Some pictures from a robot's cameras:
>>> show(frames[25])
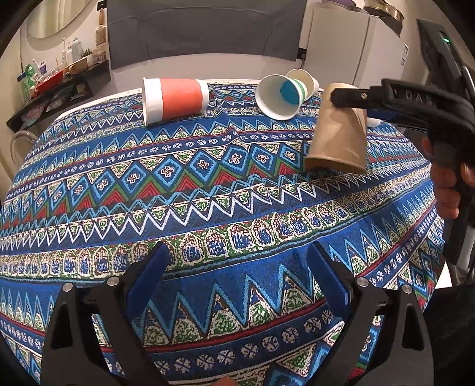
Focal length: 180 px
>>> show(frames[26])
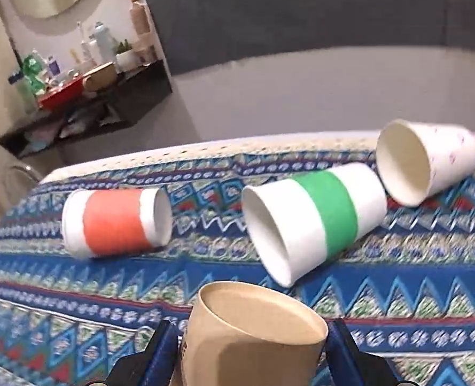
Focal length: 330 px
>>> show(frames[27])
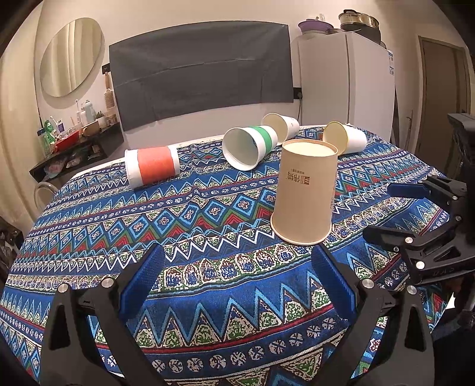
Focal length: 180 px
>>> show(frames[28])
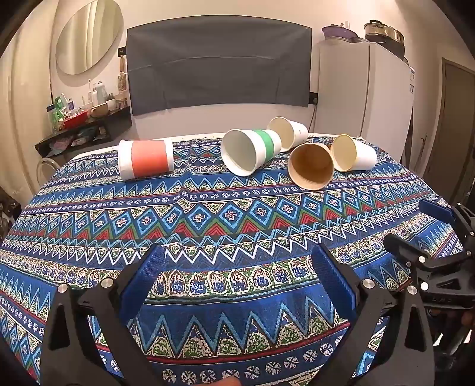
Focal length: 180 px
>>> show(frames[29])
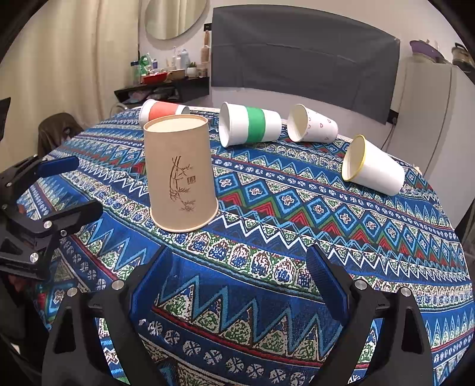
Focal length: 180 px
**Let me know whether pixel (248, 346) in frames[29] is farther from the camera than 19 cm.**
No.

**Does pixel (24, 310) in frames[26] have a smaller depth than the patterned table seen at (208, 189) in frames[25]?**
No.

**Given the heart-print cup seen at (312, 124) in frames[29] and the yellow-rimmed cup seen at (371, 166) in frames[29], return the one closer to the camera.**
The yellow-rimmed cup.

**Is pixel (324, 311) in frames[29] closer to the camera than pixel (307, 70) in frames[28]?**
Yes.

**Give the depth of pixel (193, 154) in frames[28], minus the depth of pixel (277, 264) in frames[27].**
20.4 cm.

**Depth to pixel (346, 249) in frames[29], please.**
14.8 cm.

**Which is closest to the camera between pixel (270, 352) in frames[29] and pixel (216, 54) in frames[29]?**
Pixel (270, 352) in frames[29].

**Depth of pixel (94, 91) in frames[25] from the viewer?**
55.4 cm.

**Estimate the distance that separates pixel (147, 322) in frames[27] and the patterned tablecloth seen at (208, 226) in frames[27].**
12.4 cm.

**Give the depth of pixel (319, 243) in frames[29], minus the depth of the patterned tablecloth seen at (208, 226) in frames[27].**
-5.2 cm.

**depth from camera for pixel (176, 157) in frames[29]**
12.1 cm.

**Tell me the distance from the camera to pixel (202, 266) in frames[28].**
15.6 cm.

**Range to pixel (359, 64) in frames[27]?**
58.7 cm.

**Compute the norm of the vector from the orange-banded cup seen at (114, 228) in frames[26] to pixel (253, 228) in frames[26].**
12.3 cm.

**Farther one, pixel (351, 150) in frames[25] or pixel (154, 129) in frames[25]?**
Pixel (154, 129) in frames[25].

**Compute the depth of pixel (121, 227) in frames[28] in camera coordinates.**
18.9 cm.

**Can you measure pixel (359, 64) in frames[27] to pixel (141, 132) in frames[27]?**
130.7 cm.

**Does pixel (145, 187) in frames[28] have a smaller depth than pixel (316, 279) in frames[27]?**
No.

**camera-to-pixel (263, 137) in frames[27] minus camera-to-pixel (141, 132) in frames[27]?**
-70.6 cm.

